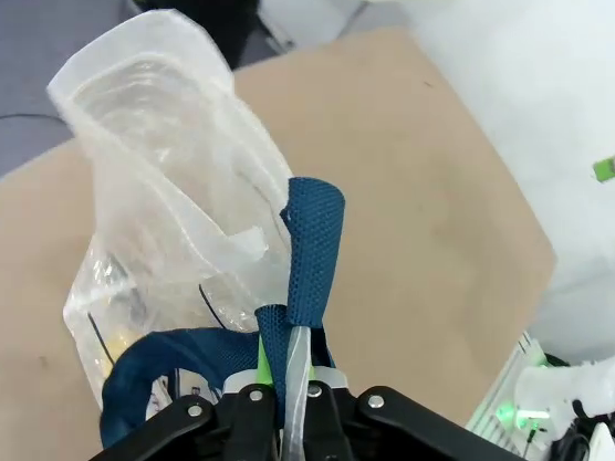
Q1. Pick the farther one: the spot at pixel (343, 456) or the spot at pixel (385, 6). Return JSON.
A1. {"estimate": "spot at pixel (385, 6)"}

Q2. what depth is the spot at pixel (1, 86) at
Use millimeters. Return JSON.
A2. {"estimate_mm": 1184}

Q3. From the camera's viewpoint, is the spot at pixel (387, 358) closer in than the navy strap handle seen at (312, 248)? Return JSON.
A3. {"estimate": false}

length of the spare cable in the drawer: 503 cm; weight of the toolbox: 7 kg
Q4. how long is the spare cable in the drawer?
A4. the spare cable in the drawer is 503 cm long.

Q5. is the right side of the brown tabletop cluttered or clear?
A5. mostly clear

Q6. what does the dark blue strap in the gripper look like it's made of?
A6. woven mesh fabric

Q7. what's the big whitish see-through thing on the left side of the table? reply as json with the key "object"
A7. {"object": "bag"}

